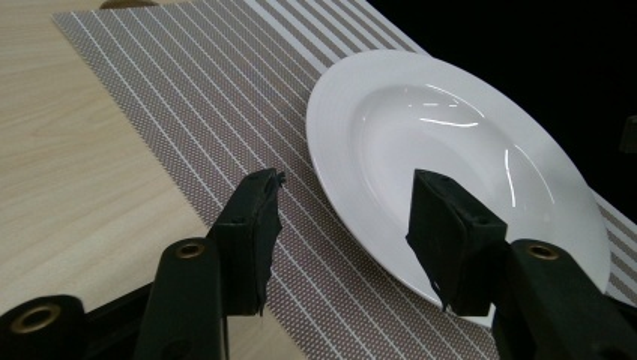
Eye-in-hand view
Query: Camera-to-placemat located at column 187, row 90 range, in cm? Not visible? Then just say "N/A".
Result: 22.2 cm
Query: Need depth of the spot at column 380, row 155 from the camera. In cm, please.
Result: 23.7 cm
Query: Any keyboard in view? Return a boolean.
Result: False
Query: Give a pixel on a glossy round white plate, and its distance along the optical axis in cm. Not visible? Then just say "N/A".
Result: column 451, row 128, 27.3 cm
